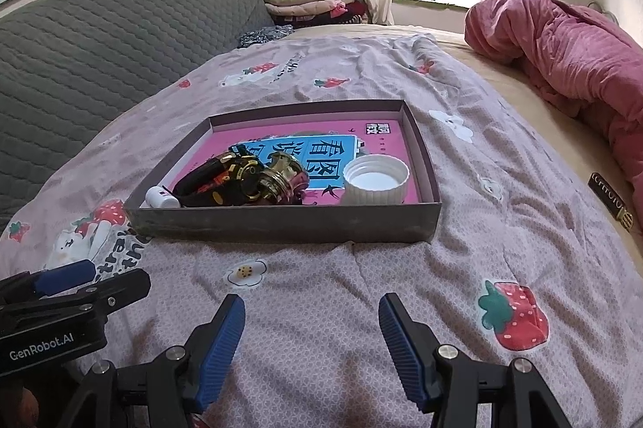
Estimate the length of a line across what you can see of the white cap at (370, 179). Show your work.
Real size: about 4.9 cm
Opposite edges: (344, 179), (408, 179)
Apparent size = 408 - 344 = 64 px
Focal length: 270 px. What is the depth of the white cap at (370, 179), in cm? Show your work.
Distance = focal length * real size / apparent size = 270 * 4.9 / 64 = 20.7 cm
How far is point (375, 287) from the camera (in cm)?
18.5
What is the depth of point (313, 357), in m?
0.153
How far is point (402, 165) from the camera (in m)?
0.199
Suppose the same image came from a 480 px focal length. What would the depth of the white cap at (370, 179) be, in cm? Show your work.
Distance = focal length * real size / apparent size = 480 * 4.9 / 64 = 36.8 cm
